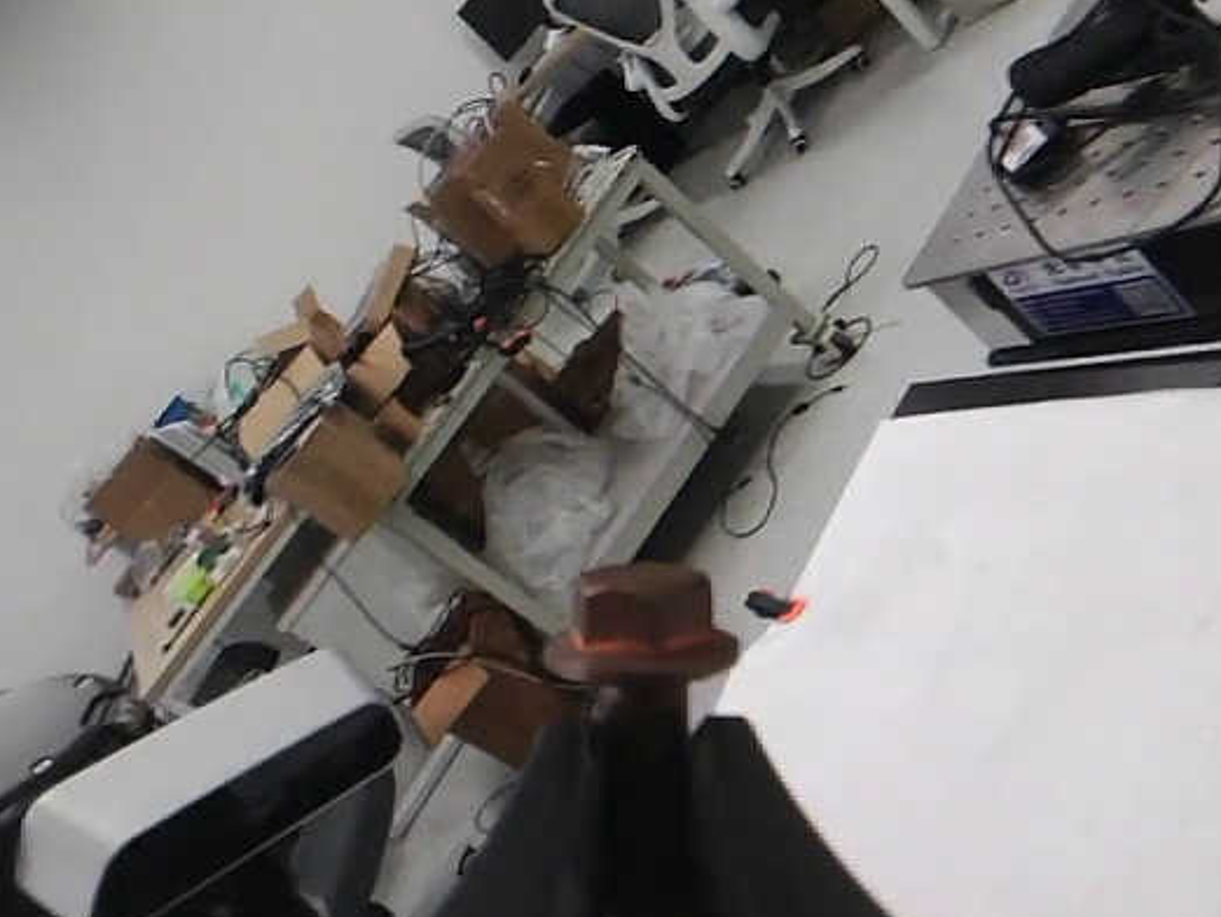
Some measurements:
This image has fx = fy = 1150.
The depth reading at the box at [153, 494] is 11 ft.
